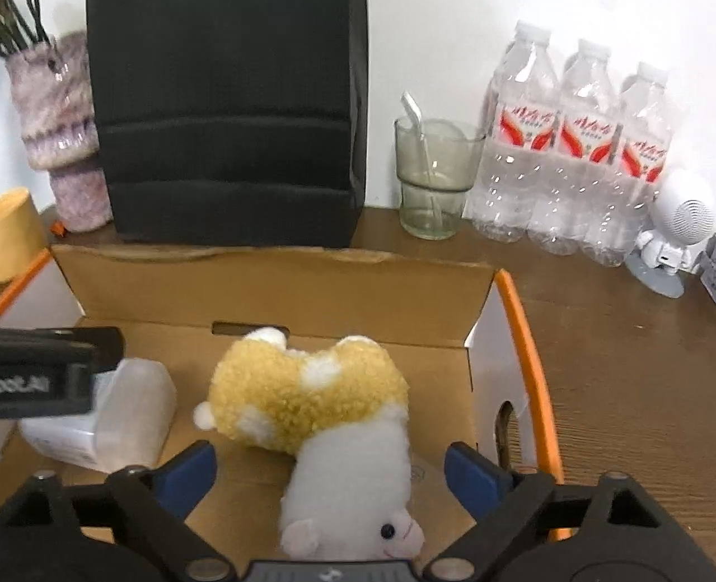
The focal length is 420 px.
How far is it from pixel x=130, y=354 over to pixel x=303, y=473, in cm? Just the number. 18.4
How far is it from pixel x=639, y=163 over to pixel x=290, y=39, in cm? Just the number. 33.3
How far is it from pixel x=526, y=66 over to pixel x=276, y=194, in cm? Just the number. 26.1
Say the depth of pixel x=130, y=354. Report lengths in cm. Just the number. 27.3
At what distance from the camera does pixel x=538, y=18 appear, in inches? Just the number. 12.5
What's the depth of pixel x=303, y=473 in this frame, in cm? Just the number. 16.5
